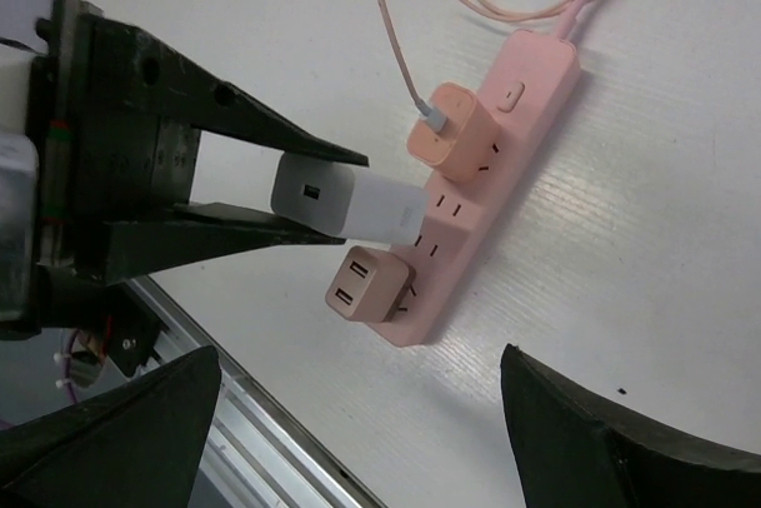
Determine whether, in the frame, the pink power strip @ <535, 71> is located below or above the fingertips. above
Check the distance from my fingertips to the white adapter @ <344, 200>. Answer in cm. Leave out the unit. 8.7
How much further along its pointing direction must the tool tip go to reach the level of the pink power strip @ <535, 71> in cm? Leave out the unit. 19.4
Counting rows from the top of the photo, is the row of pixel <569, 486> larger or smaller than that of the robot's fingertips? larger
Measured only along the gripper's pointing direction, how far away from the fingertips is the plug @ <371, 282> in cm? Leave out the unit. 10.0
